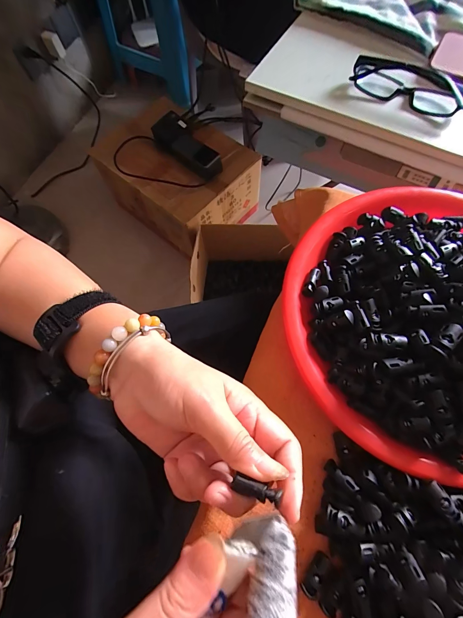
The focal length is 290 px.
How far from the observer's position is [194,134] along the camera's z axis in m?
0.764

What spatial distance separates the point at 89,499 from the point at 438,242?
38.2cm

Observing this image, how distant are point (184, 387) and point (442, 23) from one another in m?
0.574

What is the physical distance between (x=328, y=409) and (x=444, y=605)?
124mm

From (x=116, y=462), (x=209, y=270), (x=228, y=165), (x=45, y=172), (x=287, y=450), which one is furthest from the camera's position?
(x=45, y=172)

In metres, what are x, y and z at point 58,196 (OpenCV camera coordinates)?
(-0.615, -0.400, 1.039)

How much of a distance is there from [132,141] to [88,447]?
0.776 meters

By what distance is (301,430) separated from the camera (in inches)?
9.63

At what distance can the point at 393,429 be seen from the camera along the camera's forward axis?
0.222m

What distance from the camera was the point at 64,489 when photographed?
24.1 centimetres

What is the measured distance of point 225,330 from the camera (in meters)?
0.319

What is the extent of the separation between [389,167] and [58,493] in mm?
579

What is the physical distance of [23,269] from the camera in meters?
0.240

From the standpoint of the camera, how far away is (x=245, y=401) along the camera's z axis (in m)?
0.191

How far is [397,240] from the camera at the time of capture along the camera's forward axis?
0.255m

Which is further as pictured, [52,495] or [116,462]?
[116,462]

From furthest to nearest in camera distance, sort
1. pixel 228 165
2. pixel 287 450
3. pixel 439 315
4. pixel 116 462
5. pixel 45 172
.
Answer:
pixel 45 172
pixel 228 165
pixel 116 462
pixel 439 315
pixel 287 450

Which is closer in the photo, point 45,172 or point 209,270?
point 209,270

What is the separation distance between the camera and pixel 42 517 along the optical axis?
227 mm

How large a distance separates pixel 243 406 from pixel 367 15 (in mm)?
536

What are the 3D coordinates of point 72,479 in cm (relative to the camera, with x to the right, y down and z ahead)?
(-13.4, 14.4, 24.6)

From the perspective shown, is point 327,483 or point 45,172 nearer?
point 327,483

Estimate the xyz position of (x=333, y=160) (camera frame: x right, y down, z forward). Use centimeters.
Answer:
(16.6, -24.3, 47.9)
